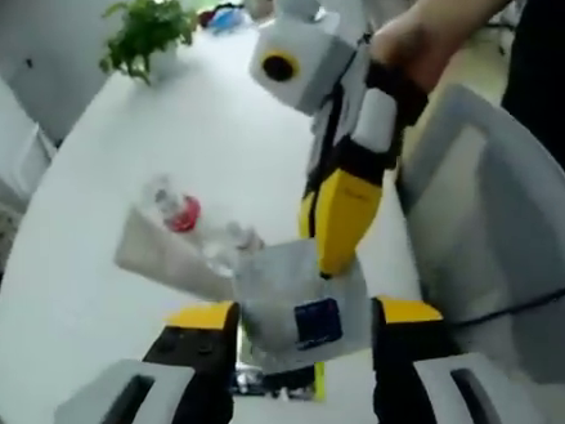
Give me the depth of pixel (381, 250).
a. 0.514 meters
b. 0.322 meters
b.
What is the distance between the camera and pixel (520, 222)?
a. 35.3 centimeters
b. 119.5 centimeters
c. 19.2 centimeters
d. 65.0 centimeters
c.
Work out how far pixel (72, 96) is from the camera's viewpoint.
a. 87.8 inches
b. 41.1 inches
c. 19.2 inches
a.
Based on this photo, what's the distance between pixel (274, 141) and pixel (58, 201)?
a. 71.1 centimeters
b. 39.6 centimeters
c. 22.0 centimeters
a.
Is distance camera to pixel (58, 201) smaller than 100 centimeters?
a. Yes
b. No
a.
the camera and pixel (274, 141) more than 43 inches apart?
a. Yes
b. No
b.
